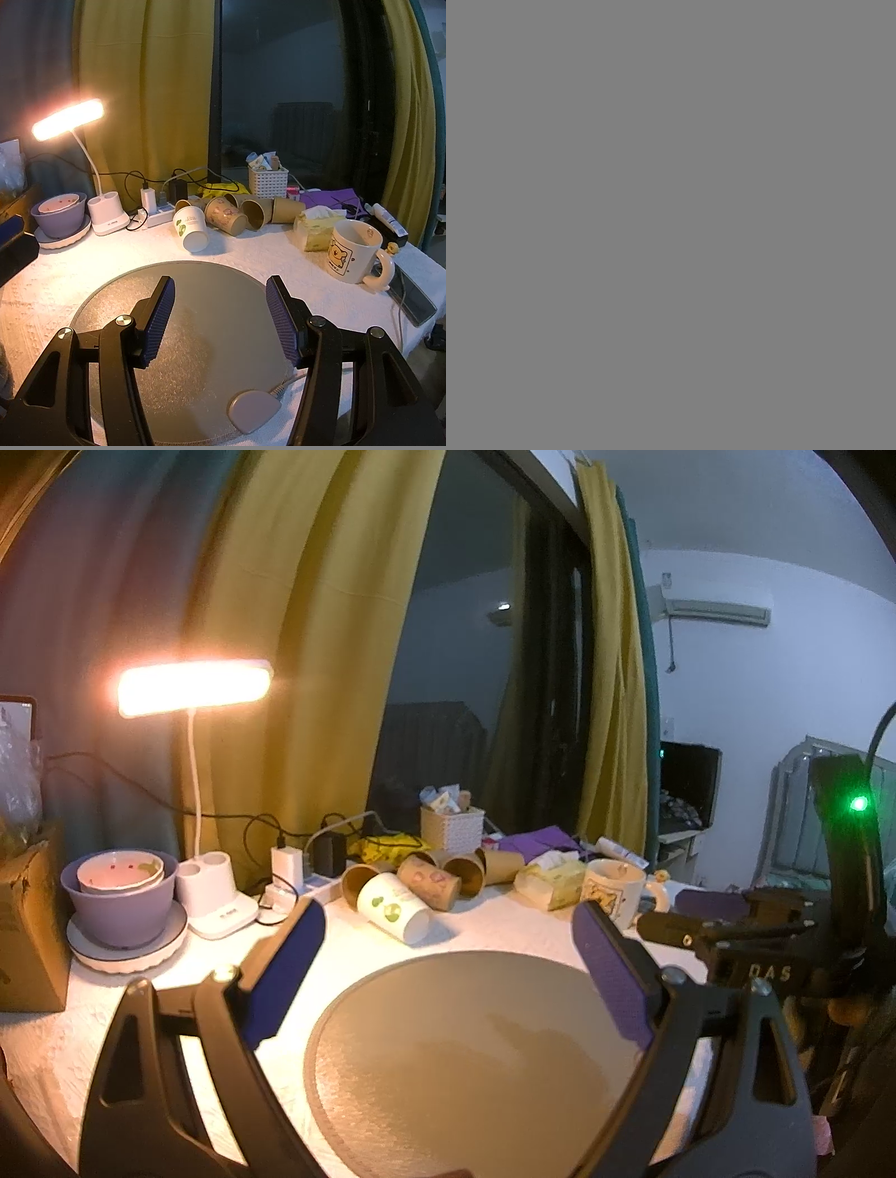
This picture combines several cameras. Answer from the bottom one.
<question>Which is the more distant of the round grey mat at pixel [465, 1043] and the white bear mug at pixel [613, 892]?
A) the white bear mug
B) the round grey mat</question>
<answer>A)</answer>
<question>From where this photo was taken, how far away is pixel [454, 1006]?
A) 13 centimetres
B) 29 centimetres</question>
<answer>B)</answer>
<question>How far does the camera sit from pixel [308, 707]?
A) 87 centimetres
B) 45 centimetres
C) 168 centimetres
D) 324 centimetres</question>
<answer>B)</answer>
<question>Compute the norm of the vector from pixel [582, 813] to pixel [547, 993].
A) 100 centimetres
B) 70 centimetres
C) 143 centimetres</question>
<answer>A)</answer>
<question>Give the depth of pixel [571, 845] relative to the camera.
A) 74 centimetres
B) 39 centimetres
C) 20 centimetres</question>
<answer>A)</answer>
